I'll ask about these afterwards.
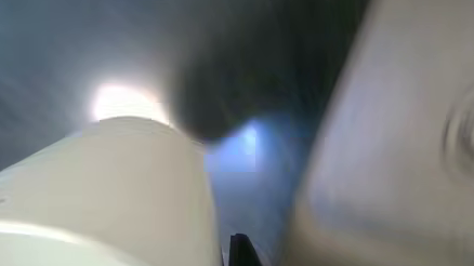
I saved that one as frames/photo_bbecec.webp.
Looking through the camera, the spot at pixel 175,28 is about 16.9 cm away.
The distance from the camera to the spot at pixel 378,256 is 19.8 cm.
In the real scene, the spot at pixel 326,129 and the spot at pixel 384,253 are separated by 7.9 cm, point to point.
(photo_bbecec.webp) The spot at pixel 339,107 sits 17.4 cm from the camera.
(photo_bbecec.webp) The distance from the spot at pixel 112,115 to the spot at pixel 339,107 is 11.6 cm.
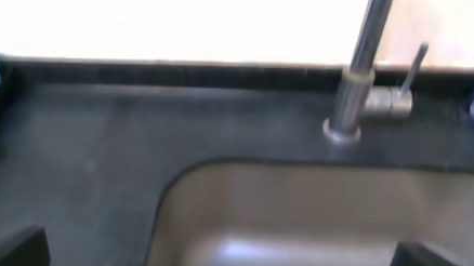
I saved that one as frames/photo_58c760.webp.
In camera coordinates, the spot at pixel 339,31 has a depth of 49.8 cm.
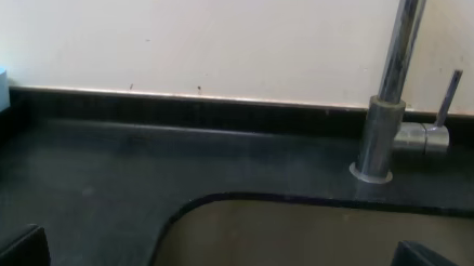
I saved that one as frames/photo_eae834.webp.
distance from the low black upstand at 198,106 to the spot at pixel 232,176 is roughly 13.5 cm
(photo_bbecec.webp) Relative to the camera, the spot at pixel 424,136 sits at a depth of 17.6 cm.
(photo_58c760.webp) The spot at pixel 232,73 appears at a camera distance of 53.0 cm.
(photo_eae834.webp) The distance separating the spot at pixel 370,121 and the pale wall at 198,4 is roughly 25.8 cm.
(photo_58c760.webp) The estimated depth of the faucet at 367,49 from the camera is 40.1 cm.
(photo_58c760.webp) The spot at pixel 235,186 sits 45.2 cm from the camera.
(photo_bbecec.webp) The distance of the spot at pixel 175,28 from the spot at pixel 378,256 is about 16.2 cm.
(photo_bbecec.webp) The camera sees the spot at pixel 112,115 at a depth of 18.4 cm.
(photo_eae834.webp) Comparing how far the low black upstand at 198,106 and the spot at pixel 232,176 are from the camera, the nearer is the spot at pixel 232,176.
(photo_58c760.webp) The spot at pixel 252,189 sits 45.3 cm from the camera.
